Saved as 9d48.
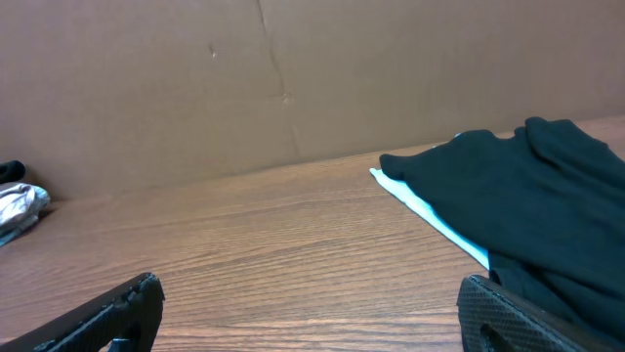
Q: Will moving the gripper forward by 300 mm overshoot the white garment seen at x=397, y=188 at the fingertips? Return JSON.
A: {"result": false}
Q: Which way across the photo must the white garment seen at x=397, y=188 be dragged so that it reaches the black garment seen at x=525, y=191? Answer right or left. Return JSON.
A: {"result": "right"}
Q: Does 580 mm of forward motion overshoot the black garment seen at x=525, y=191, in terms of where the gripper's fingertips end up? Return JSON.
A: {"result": true}
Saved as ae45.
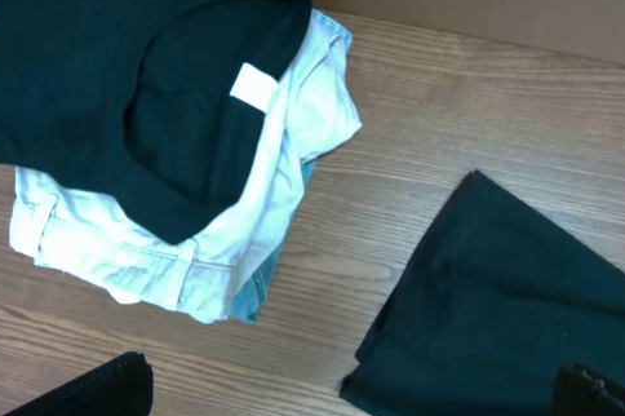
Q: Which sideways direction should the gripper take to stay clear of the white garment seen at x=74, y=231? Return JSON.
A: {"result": "right"}
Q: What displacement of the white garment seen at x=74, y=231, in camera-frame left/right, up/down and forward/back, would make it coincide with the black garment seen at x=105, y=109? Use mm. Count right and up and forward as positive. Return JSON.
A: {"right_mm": 63, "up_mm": 83, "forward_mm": -63}
